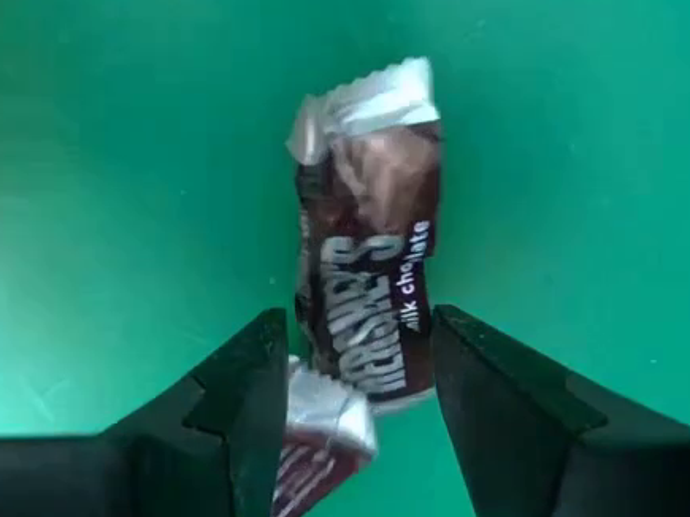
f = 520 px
Check: the spot at pixel x=141, y=400 nearer than 60 millimetres to camera? Format: JSON
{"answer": false}
Depth estimate for the spot at pixel x=427, y=444, please. Answer in millimetres. Roughly is fine. Format: JSON
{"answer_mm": 141}
How far is the spot at pixel x=594, y=34 away from the spot at pixel x=605, y=141? Answer in millimetres. Roughly is fine. Format: JSON
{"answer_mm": 21}
